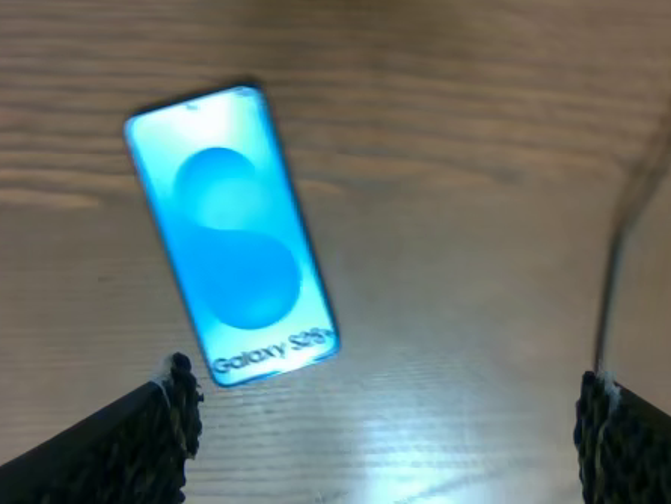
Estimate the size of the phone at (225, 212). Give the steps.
Real size ~ 15.7 cm
Opposite edges: (189, 97), (276, 373)
Size in pixels = sqrt((276 - 189)**2 + (373 - 97)**2) = 289 px
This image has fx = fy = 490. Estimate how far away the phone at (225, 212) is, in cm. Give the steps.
Distance = focal length * real size / size in pixels = 490 * 15.7 / 289 = 26.6 cm
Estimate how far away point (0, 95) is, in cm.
25.4
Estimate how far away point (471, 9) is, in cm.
28.1
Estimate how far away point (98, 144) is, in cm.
26.2
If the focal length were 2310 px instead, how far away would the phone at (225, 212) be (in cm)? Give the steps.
Distance = focal length * real size / size in pixels = 2310 * 15.7 / 289 = 125.5 cm
